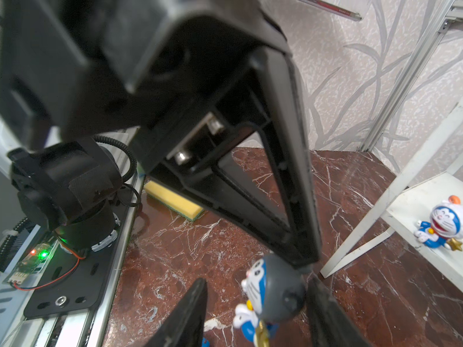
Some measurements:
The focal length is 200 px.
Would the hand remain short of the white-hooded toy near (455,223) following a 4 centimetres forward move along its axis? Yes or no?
yes

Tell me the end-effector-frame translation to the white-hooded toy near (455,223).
right 6.9 inches, down 0.9 inches, forward 2.7 inches

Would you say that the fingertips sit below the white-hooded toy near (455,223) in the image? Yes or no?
yes

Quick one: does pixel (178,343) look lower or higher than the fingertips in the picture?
lower

